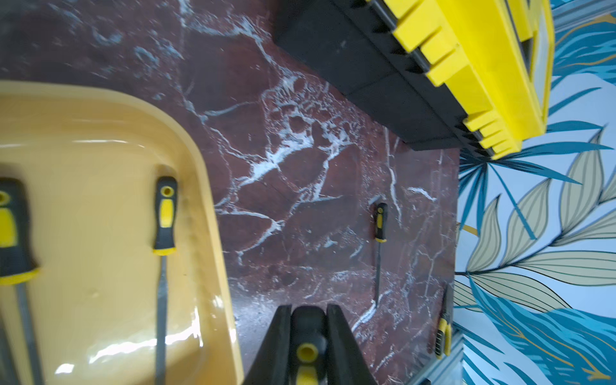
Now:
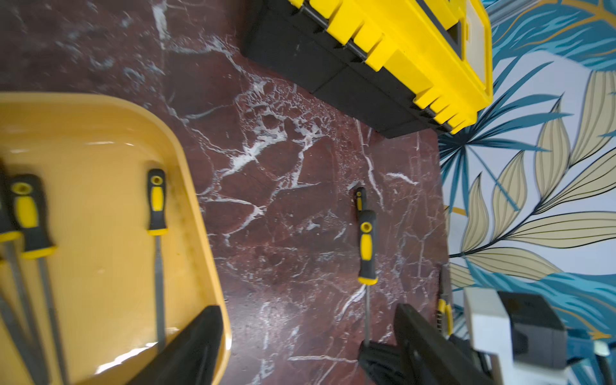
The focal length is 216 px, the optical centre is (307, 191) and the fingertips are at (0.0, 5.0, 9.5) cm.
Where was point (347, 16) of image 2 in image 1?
[422, 19]
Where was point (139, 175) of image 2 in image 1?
[146, 182]
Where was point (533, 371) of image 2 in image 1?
out of view
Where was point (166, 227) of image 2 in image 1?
[174, 246]
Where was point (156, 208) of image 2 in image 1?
[164, 224]
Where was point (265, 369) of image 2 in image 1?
out of view
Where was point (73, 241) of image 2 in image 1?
[62, 261]
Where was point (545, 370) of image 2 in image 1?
out of view
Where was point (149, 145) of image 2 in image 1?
[160, 147]
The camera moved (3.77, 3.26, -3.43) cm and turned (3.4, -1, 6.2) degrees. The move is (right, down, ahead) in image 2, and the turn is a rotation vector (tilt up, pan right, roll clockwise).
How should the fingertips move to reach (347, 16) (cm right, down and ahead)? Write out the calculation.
Match in image 1: (422, 19)
Lens distortion: small
With the camera's turn undone = (422, 19) rotated by (-3.4, 1, -6.2) degrees = (404, 27)
Parallax in x = 404 − 347 = 57 px
Pixels from centre = 404 − 307 = 97 px
Depth = (focal length × move right − pixels from centre × move ahead) / parallax = (216 × 3.77 − 97 × (-3.43)) / 57 = (814.32 − (-332.71)) / 57 = 1147.03 / 57 = 20.1 cm
Right of the camera ≈ 3.7 cm
Down from the camera ≈ -15.3 cm
Offset = (right, down, depth) − fingertips = (3.7, -15.3, 20.1) − (0.0, 5.0, 9.5) = (3.7, -20.3, 10.6) cm
Between the fingers? no
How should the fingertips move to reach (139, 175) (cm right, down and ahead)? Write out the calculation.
Match in image 1: (146, 182)
Lens distortion: small
With the camera's turn undone = (146, 182) rotated by (-3.4, 1, -6.2) degrees = (152, 212)
Parallax in y = 212 − 175 = 37 px
Pixels from centre = 212 − 191 = 21 px
Depth = (focal length × move down − pixels from centre × move ahead) / parallax = (216 × 3.26 − 21 × (-3.43)) / 37 = (704.16 − (-72.03)) / 37 = 776.19 / 37 = 21.0 cm
Right of the camera = (x − centre x) × depth / focal length = (139 − 307) × 21.0 / 216 = -16.3 cm
Down from the camera = (y − centre y) × depth / focal length = (175 − 191) × 21.0 / 216 = -1.6 cm
Offset = (right, down, depth) − fingertips = (-16.3, -1.6, 21.0) − (0.0, 5.0, 9.5) = (-16.3, -6.6, 11.5) cm
Between the fingers? no
